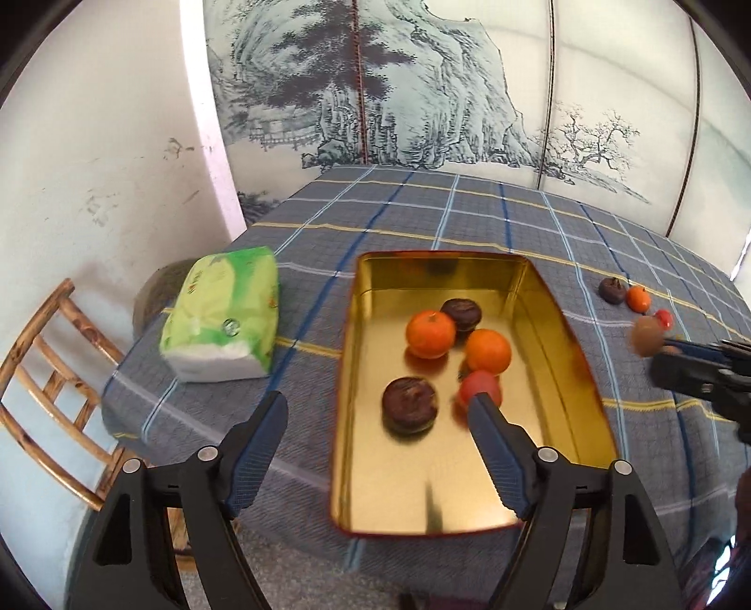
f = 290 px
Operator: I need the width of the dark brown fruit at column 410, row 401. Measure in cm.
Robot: My estimate is 3.8 cm.
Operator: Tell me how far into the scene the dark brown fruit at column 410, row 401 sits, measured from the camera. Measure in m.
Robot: Estimated at 0.187 m.
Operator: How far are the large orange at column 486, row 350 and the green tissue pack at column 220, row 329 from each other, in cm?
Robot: Looks like 21.3 cm.
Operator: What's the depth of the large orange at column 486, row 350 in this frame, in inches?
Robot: That's 8.2 in.
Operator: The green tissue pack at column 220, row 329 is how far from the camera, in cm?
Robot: Roughly 21.2 cm from the viewpoint.
